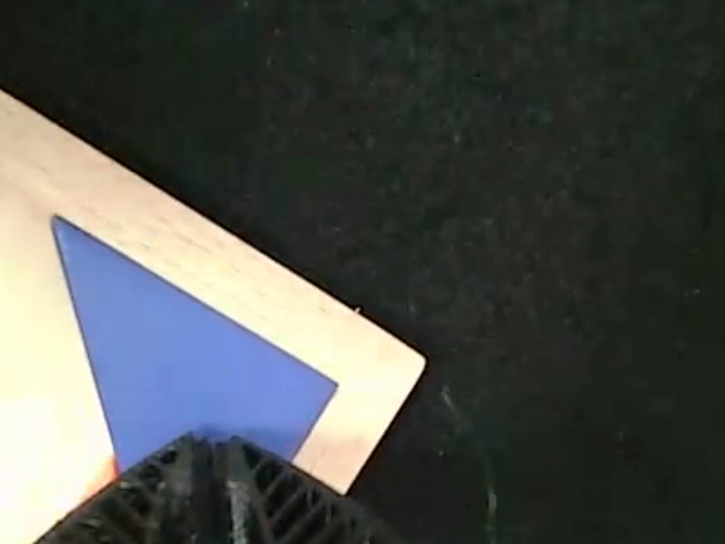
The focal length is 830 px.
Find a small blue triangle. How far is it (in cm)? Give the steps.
Pixel: (176, 370)
Endpoints: (112, 442), (197, 300)
Span in the image = sqrt((197 - 112)^2 + (442 - 300)^2) = 165 px
Actual span: about 2.6 cm
Distance from the camera = focal length * actual span / span in the image = 830 * 2.6 / 165 = 13.1 cm
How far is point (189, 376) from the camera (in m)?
0.13
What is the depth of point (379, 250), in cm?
13.3
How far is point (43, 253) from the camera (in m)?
0.13
